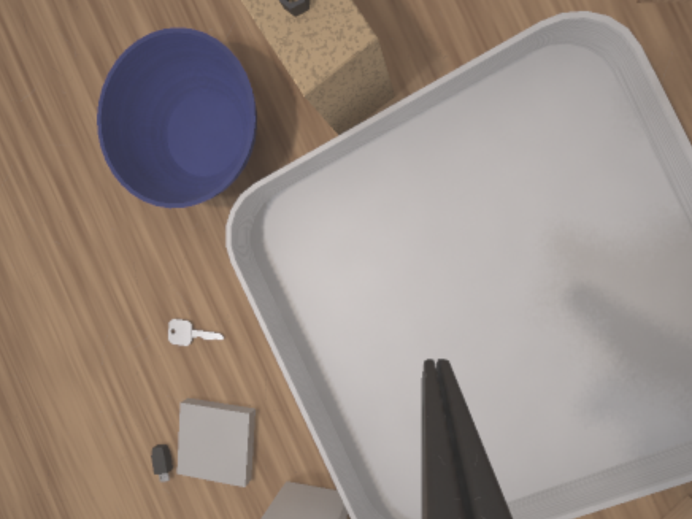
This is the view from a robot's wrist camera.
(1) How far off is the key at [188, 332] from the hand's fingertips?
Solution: 23.0cm
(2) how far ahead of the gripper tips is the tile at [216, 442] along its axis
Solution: 8.2cm
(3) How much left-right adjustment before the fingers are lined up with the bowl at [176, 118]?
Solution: Left by 15.0cm
